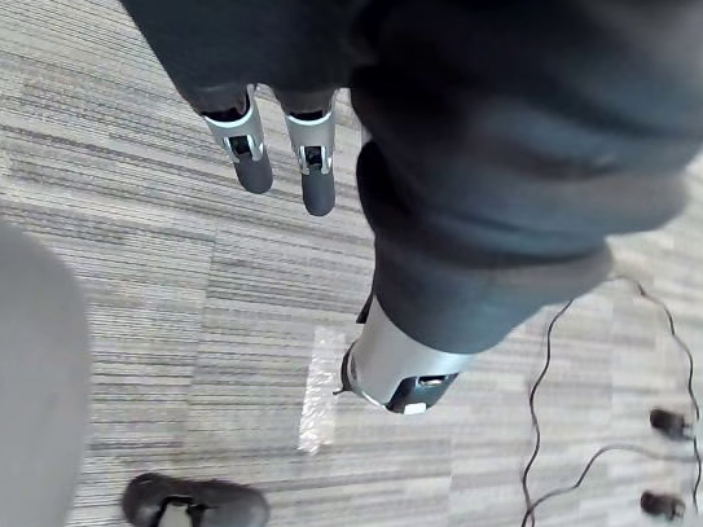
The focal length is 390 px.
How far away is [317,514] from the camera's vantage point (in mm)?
649

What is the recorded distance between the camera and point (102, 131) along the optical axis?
548 millimetres

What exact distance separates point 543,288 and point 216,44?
0.290 ft

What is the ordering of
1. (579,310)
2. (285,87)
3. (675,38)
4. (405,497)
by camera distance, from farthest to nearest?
(579,310), (405,497), (285,87), (675,38)

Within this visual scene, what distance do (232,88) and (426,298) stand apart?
0.238 ft

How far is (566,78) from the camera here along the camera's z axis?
5.6cm

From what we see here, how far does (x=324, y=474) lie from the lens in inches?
25.84

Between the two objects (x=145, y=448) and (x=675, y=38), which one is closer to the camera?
(x=675, y=38)

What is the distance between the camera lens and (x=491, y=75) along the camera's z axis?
59 millimetres

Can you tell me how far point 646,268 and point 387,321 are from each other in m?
1.227

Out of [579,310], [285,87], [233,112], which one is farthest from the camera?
[579,310]

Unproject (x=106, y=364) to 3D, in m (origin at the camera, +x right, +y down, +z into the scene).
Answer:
(-0.328, 0.136, 0.541)

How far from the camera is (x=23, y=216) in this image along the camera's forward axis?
0.512 m

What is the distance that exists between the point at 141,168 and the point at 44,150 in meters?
0.111

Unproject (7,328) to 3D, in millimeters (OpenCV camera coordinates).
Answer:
(-155, 29, 182)

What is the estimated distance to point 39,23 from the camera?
523 mm

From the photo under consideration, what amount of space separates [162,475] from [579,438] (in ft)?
2.955

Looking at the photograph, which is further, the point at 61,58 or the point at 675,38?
the point at 61,58

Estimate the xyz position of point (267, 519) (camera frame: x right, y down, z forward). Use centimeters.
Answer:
(-12.6, 38.5, 59.7)

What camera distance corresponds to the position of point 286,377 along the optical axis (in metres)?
0.637

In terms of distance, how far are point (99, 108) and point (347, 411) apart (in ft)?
1.937

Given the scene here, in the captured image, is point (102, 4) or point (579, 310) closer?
point (102, 4)

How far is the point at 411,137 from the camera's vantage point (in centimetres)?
7.0
